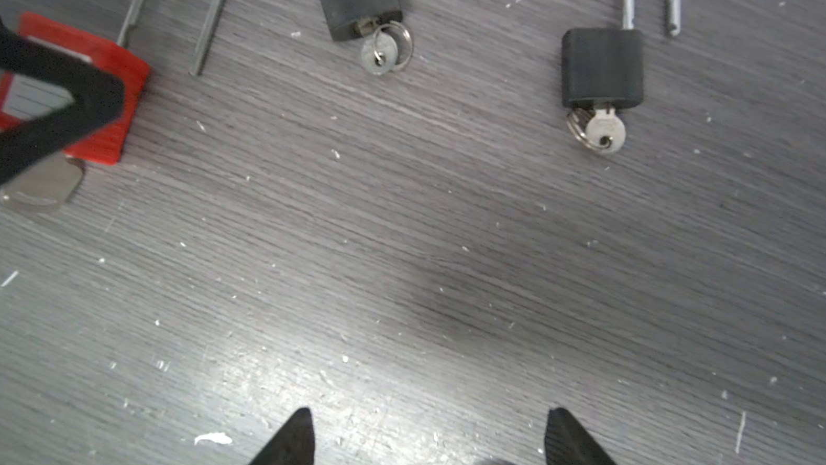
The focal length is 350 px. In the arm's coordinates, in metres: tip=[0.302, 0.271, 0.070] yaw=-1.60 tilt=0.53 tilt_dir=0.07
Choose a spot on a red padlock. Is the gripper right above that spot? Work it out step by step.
Red padlock: pixel (14, 97)
Where the gripper would land: (437, 357)
Error right in the image ~ -0.184 m
Error up in the image ~ 0.107 m
Image right, in the arm's axes = (cos(yaw), sin(yaw)) = (cos(-1.60), sin(-1.60)) = (-0.029, -1.000)
Image up, in the arm's axes = (-sin(yaw), cos(yaw)) = (1.000, -0.029)
Move = error right * image right + error up * image up = -0.184 * (-0.029, -1.000) + 0.107 * (1.000, -0.029) = (0.112, 0.181) m
Goal = tip + move = (0.302, 0.271) + (0.112, 0.181) = (0.414, 0.452) m
Distance to move = sqrt(0.112**2 + 0.181**2) = 0.213 m
Lined up (within 0.02 m)? 0.213 >= 0.02, so no
